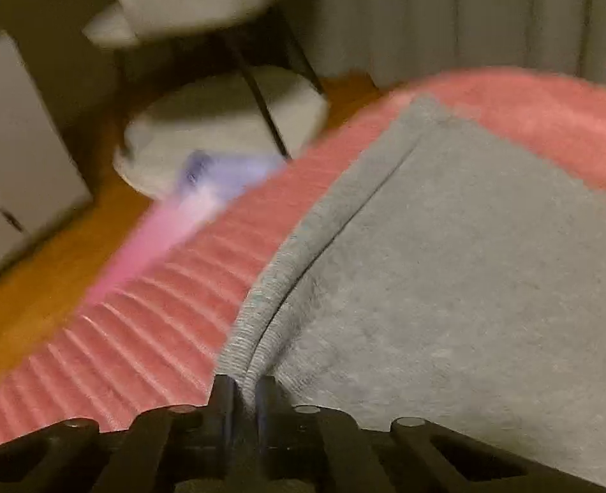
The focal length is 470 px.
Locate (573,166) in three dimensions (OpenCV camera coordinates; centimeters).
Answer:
(16.7, -5.0, 25.9)

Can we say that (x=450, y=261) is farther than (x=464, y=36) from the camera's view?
No

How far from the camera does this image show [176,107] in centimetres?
130.5

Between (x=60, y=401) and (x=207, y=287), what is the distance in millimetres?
96

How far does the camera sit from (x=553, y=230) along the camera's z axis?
0.197m

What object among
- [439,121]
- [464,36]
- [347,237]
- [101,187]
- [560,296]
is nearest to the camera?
[560,296]

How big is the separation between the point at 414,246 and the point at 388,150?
2.56 inches

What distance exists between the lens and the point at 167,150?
1184 millimetres

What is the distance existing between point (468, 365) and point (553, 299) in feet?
0.157

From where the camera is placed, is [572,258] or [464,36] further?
[464,36]

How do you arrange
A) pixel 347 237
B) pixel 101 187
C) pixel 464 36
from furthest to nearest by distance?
pixel 101 187
pixel 464 36
pixel 347 237

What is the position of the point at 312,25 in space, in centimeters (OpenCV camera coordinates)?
(4.2, -62.1, 125.9)

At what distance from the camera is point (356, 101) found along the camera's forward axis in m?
1.247

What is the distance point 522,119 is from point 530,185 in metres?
0.104

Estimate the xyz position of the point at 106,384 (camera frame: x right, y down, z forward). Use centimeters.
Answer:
(-9.4, 6.6, 21.2)

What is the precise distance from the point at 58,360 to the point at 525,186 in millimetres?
252

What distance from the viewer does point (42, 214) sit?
1040 millimetres

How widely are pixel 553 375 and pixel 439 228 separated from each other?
0.082m

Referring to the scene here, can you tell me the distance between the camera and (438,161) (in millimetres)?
236

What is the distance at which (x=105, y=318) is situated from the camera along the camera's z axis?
24.1 centimetres

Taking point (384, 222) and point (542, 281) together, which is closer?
point (542, 281)

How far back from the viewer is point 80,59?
3.362 feet

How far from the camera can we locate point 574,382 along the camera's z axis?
15.2cm
